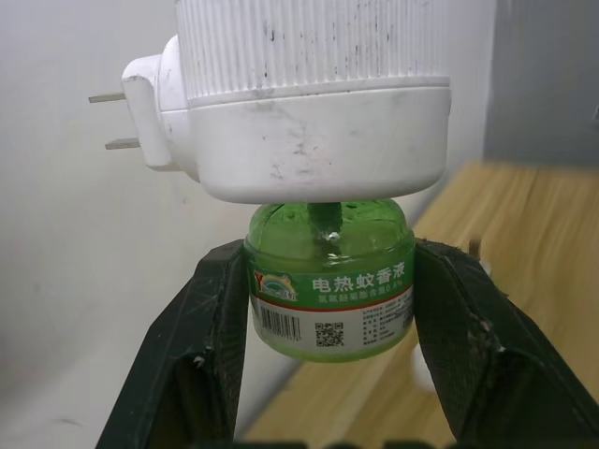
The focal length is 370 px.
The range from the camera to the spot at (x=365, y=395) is 24.0 centimeters.
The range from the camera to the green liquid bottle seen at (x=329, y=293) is 7.6 centimeters.
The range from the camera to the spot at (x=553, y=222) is 37.0 centimeters.
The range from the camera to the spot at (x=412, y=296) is 8.7 centimeters.
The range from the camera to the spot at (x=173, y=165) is 8.3 centimeters.
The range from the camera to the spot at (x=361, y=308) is 7.8 centimeters.
